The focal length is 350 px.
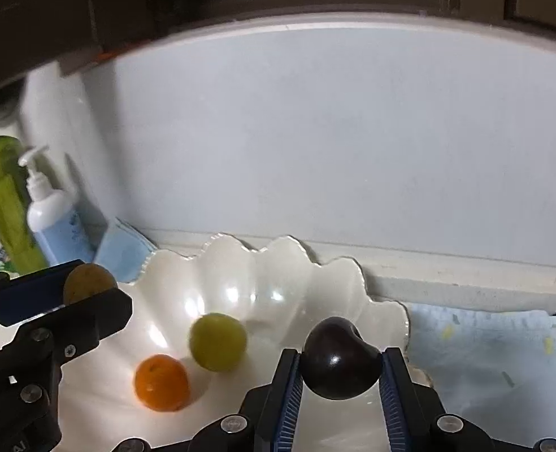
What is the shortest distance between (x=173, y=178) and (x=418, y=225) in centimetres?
22.6

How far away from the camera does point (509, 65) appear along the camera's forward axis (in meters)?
0.174

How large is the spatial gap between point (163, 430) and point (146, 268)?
14.2 centimetres

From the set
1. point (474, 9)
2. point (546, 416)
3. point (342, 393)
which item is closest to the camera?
point (342, 393)

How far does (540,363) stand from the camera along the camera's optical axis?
205mm

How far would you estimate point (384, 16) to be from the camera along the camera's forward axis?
0.216 metres

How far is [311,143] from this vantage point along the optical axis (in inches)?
10.22

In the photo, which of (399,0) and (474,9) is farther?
(399,0)

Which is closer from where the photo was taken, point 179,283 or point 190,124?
point 190,124

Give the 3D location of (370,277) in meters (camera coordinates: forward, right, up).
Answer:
(0.295, 0.080, -0.045)

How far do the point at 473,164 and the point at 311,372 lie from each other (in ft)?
0.654

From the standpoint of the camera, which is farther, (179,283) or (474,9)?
(179,283)

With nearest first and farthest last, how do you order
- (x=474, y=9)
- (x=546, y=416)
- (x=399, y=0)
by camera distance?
(x=546, y=416) → (x=474, y=9) → (x=399, y=0)

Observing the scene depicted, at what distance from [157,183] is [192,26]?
156mm

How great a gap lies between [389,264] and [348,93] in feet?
0.494

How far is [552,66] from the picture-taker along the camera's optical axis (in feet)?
0.527

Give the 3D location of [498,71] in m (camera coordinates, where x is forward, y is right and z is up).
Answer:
(0.180, 0.138, 0.108)

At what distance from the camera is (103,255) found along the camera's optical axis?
367 mm

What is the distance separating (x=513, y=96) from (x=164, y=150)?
0.287 m

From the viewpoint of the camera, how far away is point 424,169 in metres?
0.241

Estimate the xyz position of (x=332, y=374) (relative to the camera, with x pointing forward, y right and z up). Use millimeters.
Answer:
(103, 16, -47)

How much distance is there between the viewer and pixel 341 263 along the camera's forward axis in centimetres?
27.2

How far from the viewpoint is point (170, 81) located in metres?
0.263
